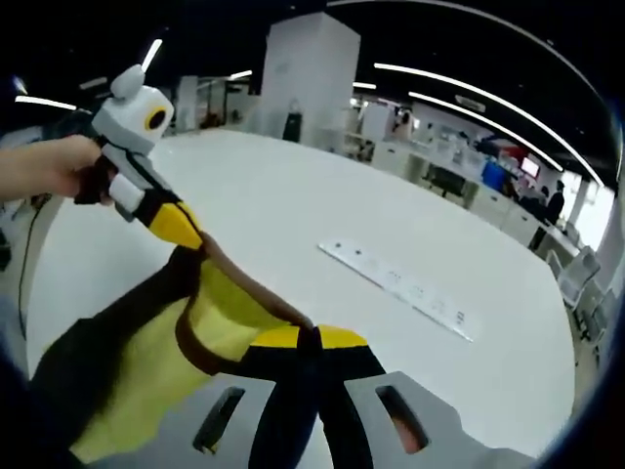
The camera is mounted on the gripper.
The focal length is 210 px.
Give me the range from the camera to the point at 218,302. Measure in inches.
5.9
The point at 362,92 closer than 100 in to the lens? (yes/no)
no
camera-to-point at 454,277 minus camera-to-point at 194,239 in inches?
5.8
